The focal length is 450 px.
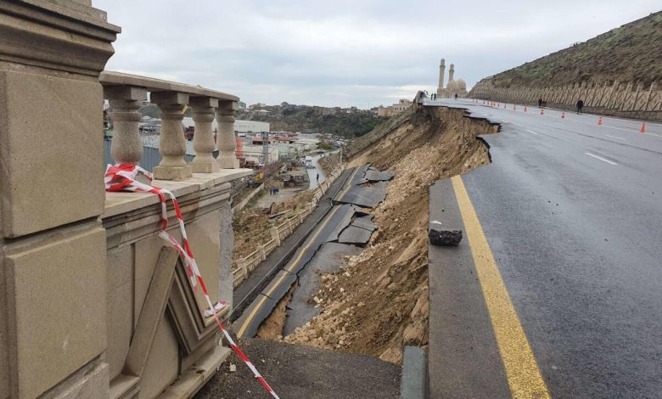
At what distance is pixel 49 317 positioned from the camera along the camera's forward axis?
6.33ft

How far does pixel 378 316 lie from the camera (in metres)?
6.37

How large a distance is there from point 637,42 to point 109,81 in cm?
5467

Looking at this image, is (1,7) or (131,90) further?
(131,90)

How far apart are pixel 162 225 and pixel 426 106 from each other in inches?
1209

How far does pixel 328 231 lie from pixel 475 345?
1363 cm

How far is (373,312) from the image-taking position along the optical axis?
6.83m

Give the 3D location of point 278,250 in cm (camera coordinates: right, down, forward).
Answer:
(-175, 172, 1514)

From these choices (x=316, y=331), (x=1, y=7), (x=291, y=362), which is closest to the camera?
(x=1, y=7)

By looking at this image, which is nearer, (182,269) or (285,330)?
(182,269)

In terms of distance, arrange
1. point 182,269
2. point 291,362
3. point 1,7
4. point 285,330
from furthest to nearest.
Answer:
point 285,330 > point 291,362 > point 182,269 > point 1,7

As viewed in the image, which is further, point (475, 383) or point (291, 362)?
point (291, 362)

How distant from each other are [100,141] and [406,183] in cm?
1798

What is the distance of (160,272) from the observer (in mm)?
2936

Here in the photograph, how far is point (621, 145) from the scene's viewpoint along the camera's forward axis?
12914 millimetres

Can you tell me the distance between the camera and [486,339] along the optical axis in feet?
10.3

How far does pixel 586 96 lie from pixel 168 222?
1662 inches

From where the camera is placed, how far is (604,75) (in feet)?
133

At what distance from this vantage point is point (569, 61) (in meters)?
56.2

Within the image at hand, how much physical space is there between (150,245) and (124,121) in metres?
0.79

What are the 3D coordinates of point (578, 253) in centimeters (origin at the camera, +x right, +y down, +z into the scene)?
(258, 56, 471)

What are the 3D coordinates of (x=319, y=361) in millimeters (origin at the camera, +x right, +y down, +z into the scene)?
(-106, 1496, 4176)

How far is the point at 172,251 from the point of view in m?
2.97
